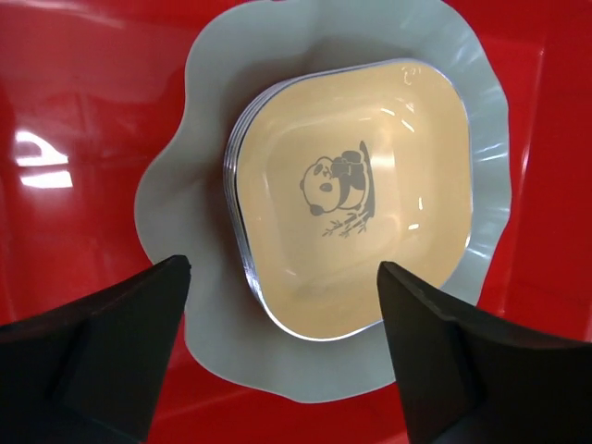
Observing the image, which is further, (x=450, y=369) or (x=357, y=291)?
(x=357, y=291)

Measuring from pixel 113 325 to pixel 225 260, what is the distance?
0.091 m

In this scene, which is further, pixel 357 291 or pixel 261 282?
pixel 357 291

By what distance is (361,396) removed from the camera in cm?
25.9

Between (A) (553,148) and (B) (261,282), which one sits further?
(A) (553,148)

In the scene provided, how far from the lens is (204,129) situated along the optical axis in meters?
0.153

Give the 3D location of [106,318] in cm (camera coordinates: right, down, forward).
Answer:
(-4.7, 2.3, 8.9)

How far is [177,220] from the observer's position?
0.157 metres

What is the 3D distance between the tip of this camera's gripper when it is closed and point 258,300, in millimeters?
46

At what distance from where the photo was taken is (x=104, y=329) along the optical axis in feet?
0.289

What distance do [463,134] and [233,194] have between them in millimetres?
136

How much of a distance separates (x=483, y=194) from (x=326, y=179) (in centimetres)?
10.6

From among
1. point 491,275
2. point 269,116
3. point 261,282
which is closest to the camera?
point 269,116

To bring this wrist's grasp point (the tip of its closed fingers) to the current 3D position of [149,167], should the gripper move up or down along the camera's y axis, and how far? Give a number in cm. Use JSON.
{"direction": "up", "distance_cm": 3.9}

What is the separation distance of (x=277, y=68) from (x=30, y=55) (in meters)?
0.116

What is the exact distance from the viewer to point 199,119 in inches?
5.83

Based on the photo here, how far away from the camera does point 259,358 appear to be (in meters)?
0.191

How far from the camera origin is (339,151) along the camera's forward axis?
0.216 meters

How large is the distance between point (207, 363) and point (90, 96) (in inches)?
5.75

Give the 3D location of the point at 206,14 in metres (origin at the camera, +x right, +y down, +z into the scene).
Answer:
(-0.049, -0.115, 0.196)

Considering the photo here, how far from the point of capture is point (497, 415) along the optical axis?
65 mm

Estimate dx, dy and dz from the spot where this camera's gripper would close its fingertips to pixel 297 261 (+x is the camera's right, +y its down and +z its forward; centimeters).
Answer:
(0.7, 0.5, 7.4)

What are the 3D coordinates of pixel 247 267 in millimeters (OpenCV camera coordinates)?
(-24, 21, 183)

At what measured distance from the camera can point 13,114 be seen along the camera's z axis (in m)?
0.171

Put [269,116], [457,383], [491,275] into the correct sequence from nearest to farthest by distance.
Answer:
[457,383] < [269,116] < [491,275]

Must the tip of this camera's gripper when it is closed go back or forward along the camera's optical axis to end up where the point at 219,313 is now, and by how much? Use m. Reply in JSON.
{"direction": "forward", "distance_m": 0.028}

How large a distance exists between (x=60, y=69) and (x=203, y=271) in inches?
4.77
